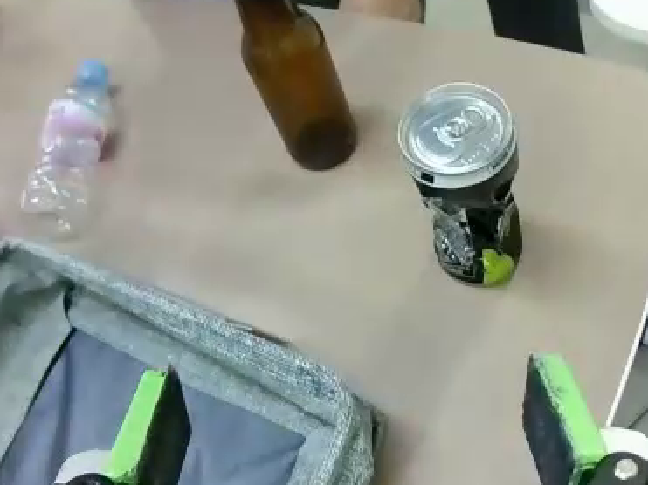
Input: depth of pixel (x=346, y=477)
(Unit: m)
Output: roughly 0.283 m
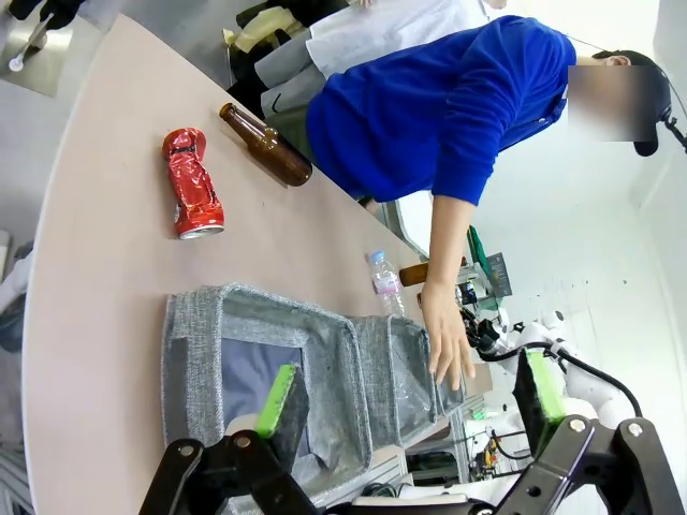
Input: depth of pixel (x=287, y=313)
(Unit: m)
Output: roughly 0.471 m
